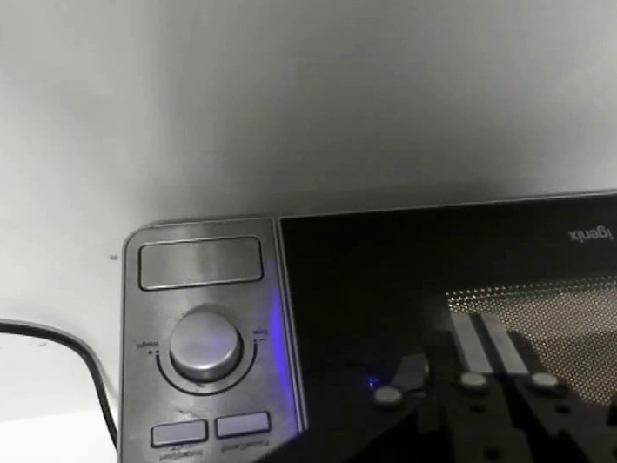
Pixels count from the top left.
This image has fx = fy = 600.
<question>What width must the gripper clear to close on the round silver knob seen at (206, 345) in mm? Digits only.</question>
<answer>32</answer>
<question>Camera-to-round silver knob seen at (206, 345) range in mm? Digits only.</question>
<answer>269</answer>
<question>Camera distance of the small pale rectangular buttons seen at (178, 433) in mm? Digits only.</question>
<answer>256</answer>
